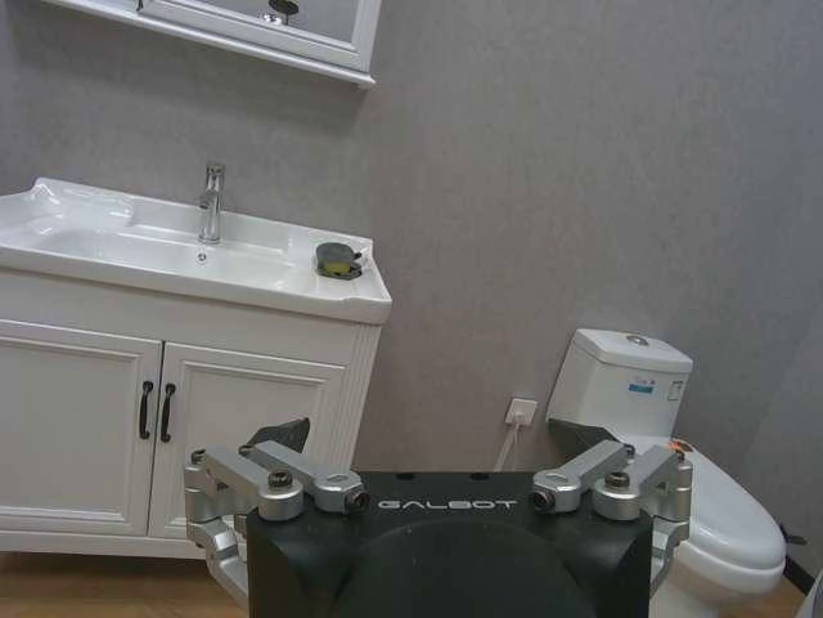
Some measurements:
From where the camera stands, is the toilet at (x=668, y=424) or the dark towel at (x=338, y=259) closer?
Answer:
the dark towel
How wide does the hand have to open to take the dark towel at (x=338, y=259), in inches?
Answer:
3.8 in
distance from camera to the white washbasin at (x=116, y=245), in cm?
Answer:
112.6 cm
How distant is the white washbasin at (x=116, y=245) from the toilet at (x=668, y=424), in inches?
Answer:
61.4 in
